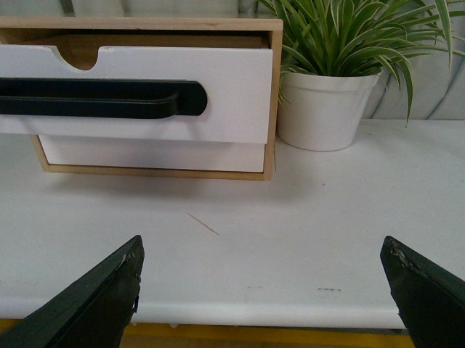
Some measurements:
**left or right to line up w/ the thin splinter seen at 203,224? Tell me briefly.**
Left!

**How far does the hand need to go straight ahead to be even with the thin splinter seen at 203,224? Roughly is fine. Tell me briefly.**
199 millimeters forward.

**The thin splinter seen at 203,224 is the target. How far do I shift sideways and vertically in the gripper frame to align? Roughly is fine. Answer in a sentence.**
You'd move 44 millimeters left and 155 millimeters down.

